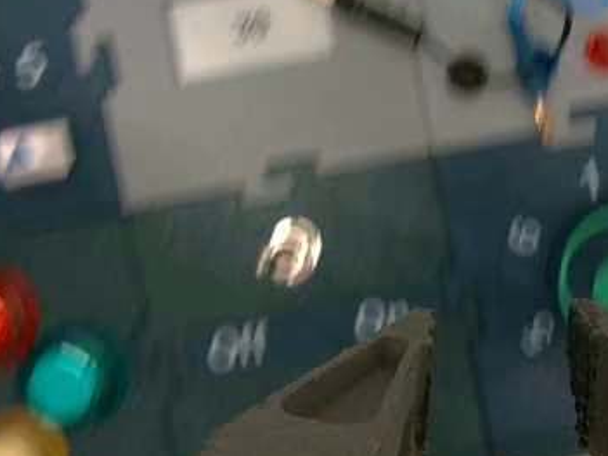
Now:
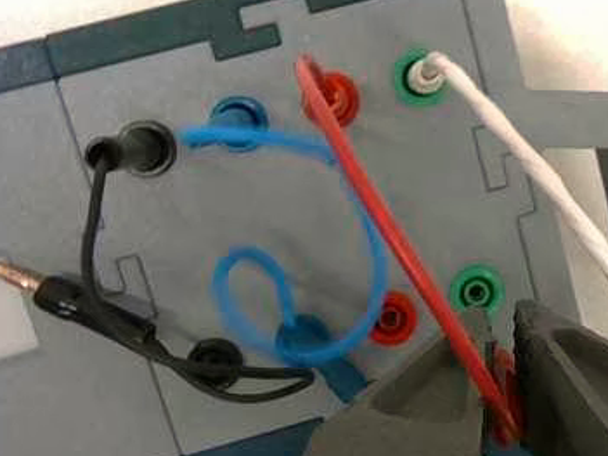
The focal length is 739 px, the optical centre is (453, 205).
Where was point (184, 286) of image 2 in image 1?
[449, 10]
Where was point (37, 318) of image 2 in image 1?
[333, 29]
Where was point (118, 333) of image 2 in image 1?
[397, 36]
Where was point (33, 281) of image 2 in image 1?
out of view
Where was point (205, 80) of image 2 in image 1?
out of view
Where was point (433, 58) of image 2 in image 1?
out of view
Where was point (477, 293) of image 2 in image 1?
out of view
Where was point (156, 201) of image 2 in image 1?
out of view
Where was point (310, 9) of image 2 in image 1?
out of view
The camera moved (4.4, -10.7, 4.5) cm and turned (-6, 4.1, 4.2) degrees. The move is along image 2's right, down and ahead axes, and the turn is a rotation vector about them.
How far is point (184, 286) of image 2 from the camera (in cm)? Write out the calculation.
Match in image 1: (449, 10)
Lens distortion: small
Without the rotation = (449, 10) rotated by (6, -4.1, -4.2) degrees = (377, -73)
Parallax in y = -73 - 286 = -359 px
Pixels from centre = -73 - 205 = -278 px
Depth = (focal length · move down - pixels from centre · move ahead) / parallax = (739 · (-10.7) - (-278) · 4.5) / (-359) = (-7907.3 - (-1251)) / (-359) = -6656.3 / (-359) = 18.5 cm
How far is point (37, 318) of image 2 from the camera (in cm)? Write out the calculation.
Match in image 1: (333, 29)
Lens distortion: small
Without the rotation = (333, 29) rotated by (6, -4.1, -4.2) degrees = (257, -47)
Parallax in y = -47 - 318 = -365 px
Pixels from centre = -47 - 205 = -252 px
Depth = (focal length · move down - pixels from centre · move ahead) / parallax = (739 · (-10.7) - (-252) · 4.5) / (-365) = (-7907.3 - (-1134)) / (-365) = -6773.3 / (-365) = 18.6 cm
